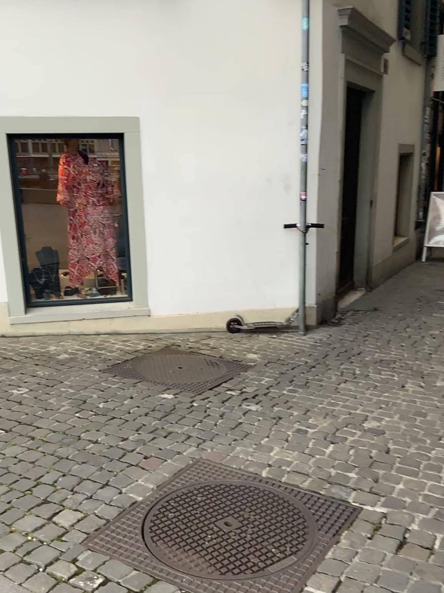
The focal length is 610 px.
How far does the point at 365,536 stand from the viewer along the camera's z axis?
2.28 m

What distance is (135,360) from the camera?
180 inches

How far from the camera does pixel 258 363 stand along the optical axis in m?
4.61

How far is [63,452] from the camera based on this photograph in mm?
2940

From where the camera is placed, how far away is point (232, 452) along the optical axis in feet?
9.83

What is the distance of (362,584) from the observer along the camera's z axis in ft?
6.53

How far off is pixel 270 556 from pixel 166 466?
815 millimetres

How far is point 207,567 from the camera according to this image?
2095 millimetres

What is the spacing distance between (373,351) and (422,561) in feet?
9.35

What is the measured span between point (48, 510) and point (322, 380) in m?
2.21

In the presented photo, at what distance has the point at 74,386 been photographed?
389cm

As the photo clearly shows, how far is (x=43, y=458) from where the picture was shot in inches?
113

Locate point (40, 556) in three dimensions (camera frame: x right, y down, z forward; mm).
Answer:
(-645, 922, 2143)

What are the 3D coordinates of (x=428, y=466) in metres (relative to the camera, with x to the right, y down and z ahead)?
(0.98, 0.81, 2.89)

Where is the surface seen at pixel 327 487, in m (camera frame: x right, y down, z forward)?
(0.46, 0.83, 2.66)
